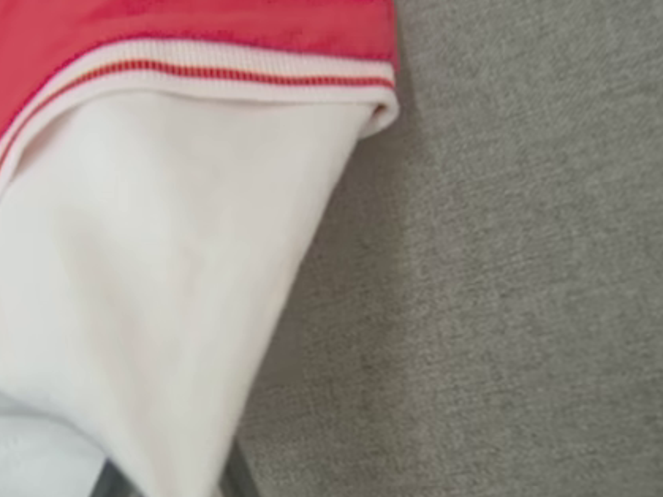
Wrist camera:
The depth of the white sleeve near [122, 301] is 115 mm.
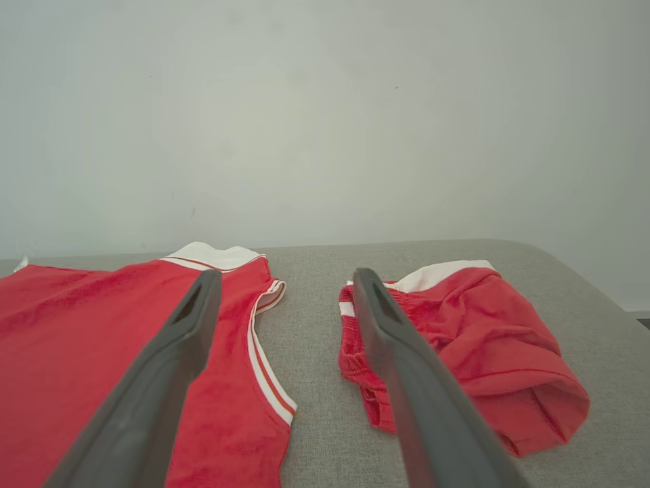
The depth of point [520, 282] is 392 mm.
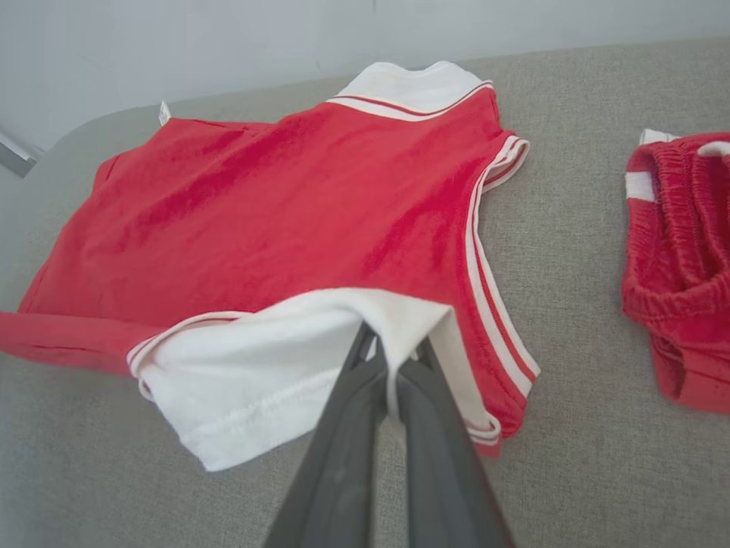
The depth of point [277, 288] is 249 mm.
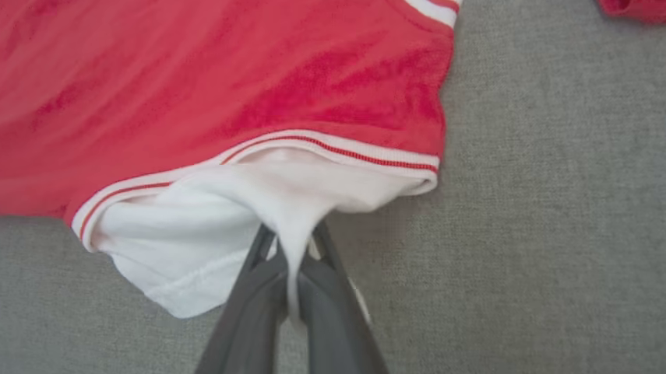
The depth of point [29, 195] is 200 mm.
